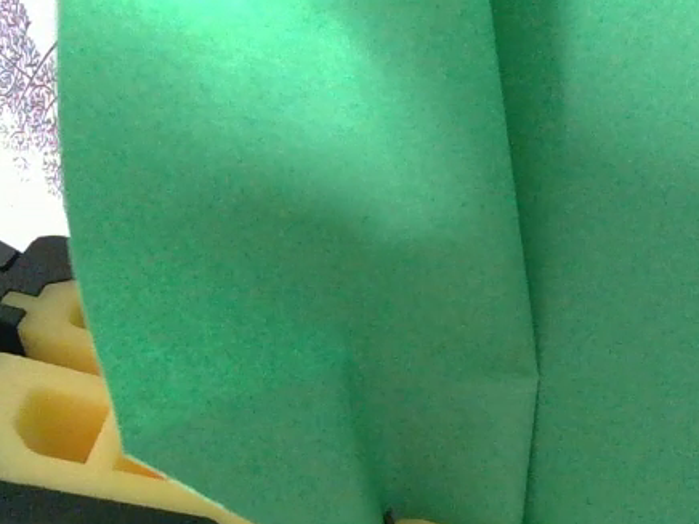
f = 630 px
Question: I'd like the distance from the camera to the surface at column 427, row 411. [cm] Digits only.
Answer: 7.6

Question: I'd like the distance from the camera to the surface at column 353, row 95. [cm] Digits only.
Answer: 6.6

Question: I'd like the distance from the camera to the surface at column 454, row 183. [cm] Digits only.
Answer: 7.3

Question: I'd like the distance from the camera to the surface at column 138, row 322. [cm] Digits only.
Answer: 6.2

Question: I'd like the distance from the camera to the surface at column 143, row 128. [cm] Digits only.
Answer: 6.0

